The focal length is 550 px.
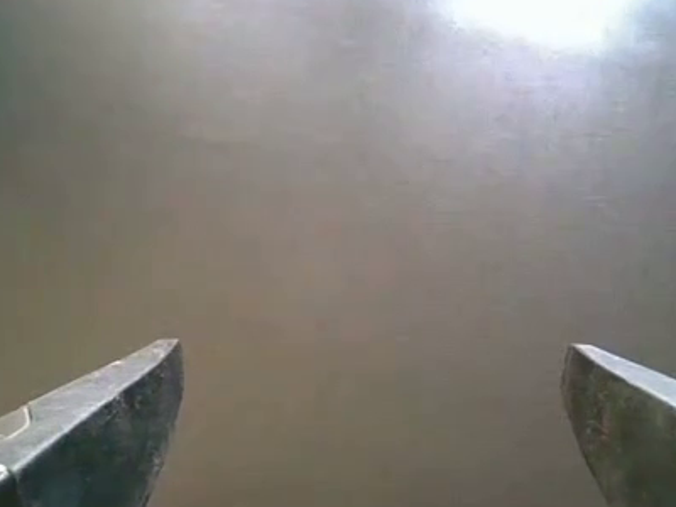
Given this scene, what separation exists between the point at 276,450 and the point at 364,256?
7.4cm

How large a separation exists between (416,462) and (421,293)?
0.057 m

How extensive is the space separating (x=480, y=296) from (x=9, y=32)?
8.77 inches

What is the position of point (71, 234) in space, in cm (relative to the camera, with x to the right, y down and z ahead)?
(-9.4, -0.7, 19.0)

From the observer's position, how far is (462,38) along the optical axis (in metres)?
0.257

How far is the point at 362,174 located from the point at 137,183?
85 millimetres

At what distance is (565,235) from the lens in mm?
212

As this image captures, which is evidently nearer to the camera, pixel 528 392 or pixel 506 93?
pixel 528 392

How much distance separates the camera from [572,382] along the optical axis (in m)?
0.104

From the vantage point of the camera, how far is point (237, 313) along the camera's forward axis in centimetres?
18.3

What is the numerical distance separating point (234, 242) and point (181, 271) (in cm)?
2.1

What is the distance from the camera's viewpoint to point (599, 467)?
9.4 cm

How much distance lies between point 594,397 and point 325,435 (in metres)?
0.092

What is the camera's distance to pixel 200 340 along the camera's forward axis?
177mm

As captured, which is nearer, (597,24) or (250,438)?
(250,438)

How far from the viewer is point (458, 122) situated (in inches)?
9.15

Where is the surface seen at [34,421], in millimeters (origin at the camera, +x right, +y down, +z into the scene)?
(-40, 22, 69)

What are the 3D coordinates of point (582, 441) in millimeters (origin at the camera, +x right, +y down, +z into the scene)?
(44, 34, 99)

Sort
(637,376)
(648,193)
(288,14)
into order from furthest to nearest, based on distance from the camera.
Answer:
(288,14)
(648,193)
(637,376)

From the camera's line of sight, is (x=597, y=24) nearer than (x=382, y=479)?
No

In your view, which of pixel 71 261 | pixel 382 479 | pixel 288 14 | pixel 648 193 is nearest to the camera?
pixel 382 479

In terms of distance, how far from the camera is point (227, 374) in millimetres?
173

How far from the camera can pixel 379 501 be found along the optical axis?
160 millimetres
